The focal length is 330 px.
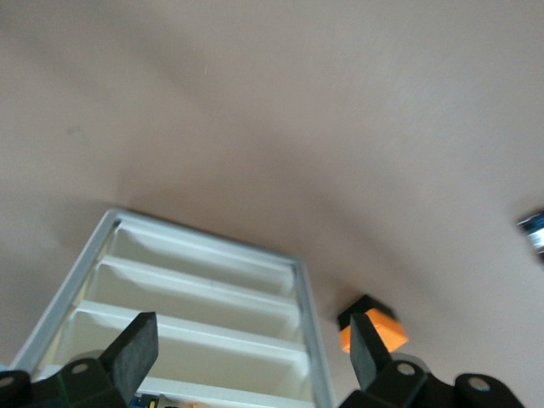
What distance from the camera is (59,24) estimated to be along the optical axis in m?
0.327

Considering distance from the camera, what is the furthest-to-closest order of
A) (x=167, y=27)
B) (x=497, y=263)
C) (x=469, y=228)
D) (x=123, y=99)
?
(x=497, y=263) > (x=469, y=228) > (x=123, y=99) > (x=167, y=27)

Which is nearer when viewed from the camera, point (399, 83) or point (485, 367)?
point (399, 83)

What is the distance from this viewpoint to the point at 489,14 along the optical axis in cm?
33.6

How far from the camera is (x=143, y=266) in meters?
0.388

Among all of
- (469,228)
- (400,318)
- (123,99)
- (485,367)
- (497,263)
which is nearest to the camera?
(123,99)

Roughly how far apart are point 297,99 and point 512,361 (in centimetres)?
71.7

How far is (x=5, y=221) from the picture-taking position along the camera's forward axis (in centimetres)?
45.1

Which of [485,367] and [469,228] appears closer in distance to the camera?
[469,228]

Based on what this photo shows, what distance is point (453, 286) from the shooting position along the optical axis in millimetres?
552

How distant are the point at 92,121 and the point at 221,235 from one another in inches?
8.59

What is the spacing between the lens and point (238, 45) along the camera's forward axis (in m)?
0.343

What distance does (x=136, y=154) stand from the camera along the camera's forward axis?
40.4cm

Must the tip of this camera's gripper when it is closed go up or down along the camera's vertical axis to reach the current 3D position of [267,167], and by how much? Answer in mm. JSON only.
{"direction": "up", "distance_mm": 113}

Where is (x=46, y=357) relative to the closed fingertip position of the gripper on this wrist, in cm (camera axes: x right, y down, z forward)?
(-18.1, 6.3, 10.9)

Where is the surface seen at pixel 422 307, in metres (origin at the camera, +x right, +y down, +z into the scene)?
(0.261, 0.176, 0.578)

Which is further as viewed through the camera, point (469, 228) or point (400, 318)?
point (400, 318)

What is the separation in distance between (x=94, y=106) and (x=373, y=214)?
379 millimetres

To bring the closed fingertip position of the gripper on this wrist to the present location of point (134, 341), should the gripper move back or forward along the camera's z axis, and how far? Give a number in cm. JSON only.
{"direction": "back", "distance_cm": 3.8}

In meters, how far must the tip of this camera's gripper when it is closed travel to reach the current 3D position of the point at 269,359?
0.243

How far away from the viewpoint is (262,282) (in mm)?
490

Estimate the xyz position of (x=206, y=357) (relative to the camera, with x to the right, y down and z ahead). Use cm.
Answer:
(-7.4, 16.3, 35.6)

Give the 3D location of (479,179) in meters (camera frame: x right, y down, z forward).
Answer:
(0.277, -0.038, 0.441)

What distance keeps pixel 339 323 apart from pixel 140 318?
19.54 inches

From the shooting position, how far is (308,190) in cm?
44.2

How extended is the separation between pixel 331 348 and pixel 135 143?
50.5 centimetres

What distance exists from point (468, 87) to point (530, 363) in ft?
2.104
